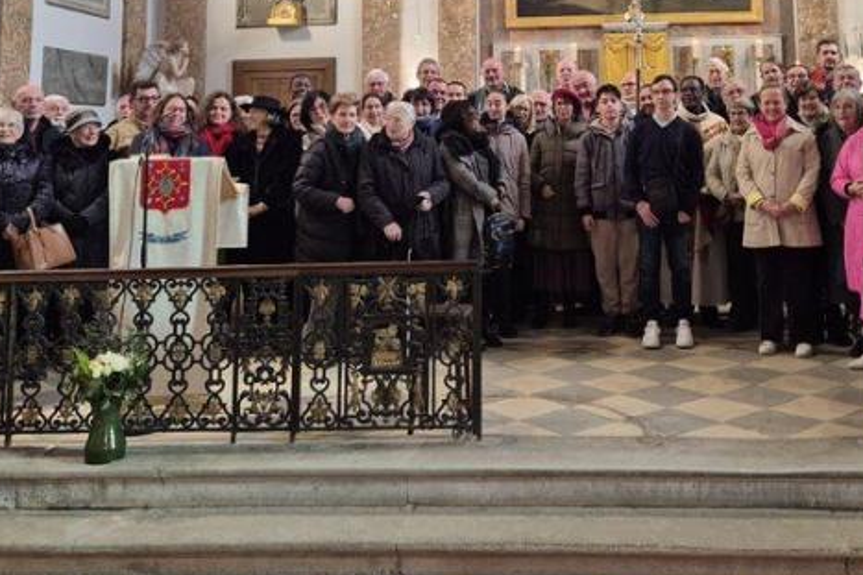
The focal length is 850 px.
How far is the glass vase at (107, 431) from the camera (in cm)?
356.6
